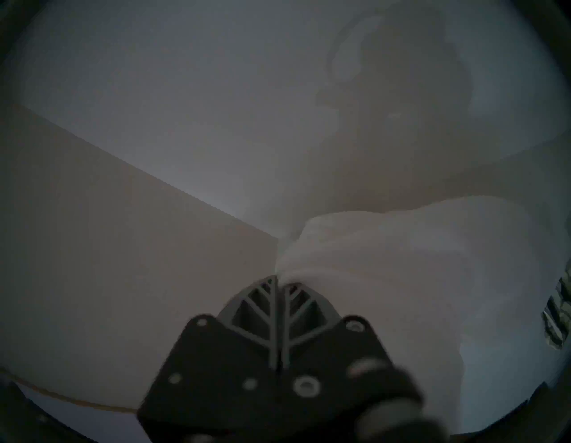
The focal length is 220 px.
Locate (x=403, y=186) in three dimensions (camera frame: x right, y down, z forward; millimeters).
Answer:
(289, -78, 497)

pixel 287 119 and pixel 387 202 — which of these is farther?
pixel 387 202

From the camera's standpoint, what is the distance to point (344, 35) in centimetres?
24.6

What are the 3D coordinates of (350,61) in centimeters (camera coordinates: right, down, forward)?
(9.5, -21.9, 27.4)

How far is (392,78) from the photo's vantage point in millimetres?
288

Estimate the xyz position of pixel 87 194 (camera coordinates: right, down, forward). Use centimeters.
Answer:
(-41.4, -5.1, 40.1)

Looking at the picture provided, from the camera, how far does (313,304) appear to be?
0.316 feet

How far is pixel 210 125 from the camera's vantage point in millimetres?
387

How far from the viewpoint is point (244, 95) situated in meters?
0.334

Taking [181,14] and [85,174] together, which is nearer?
[181,14]

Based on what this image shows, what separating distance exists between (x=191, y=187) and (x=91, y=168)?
9.19 inches

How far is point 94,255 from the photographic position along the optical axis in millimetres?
384

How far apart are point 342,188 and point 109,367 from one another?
0.626 metres

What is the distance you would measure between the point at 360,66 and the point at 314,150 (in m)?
0.173

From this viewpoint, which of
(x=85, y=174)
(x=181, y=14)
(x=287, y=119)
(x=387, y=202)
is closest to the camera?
(x=181, y=14)

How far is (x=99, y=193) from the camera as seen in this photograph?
422 mm

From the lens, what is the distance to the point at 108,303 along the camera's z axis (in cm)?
37.6

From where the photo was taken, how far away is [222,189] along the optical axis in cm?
55.8

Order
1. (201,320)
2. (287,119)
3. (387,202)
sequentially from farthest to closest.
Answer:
1. (387,202)
2. (287,119)
3. (201,320)

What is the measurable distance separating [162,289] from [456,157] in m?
0.697

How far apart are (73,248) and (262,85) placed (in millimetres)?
461

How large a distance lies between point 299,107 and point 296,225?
40.8 centimetres

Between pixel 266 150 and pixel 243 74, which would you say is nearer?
pixel 243 74
